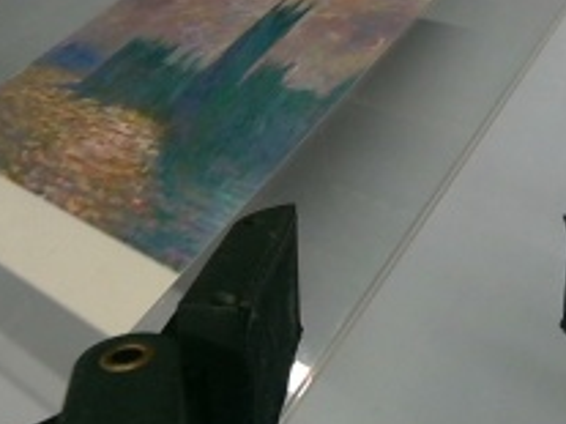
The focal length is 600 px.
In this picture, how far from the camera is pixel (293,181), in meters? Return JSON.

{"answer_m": 0.232}

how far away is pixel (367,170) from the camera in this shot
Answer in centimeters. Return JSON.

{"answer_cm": 22.2}

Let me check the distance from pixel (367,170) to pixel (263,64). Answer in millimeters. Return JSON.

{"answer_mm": 54}

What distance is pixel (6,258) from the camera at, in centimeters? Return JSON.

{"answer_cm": 18.2}

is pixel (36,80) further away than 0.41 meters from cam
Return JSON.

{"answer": false}

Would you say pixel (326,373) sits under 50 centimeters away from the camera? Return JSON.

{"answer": true}

